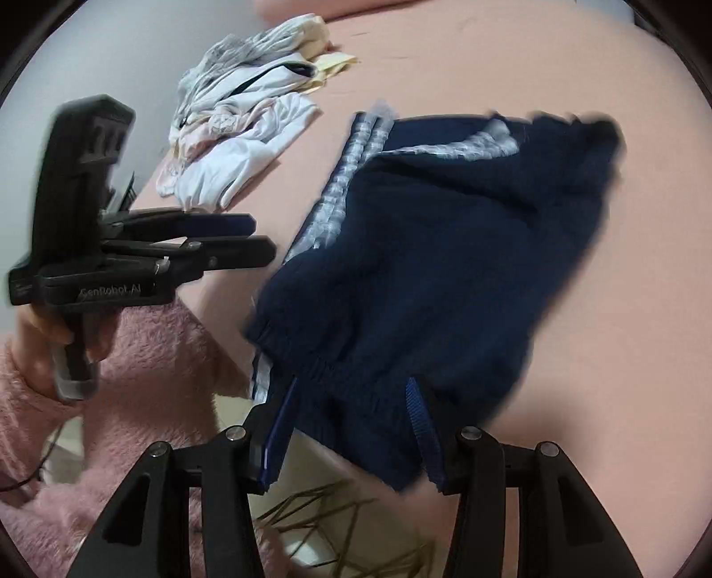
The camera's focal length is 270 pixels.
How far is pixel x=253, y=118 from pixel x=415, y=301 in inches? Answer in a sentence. I'd say 14.8 inches.
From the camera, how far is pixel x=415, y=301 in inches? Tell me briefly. Roughly 6.6 inches from the viewpoint.
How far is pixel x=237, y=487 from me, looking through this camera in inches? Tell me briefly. 2.1 inches, roughly.
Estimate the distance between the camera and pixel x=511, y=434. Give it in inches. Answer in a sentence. I'd estimate 5.5 inches.
